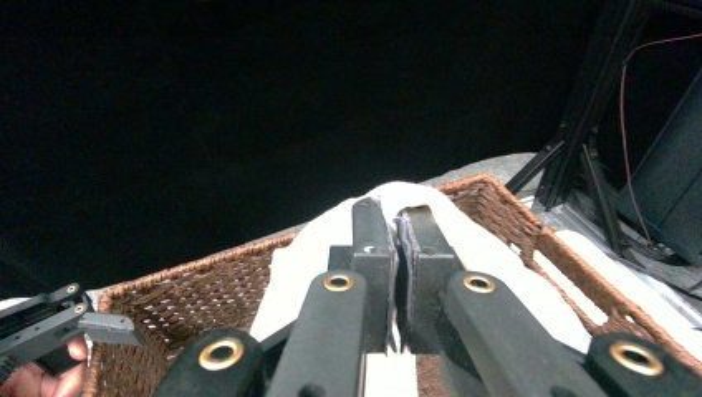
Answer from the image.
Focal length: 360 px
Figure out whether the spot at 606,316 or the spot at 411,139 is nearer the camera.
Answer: The spot at 606,316.
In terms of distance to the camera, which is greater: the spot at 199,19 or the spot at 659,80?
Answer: The spot at 659,80.
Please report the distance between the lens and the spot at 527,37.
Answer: Approx. 103.9 cm.
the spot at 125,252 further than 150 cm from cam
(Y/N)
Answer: N.
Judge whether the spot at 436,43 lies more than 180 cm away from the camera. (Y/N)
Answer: N.
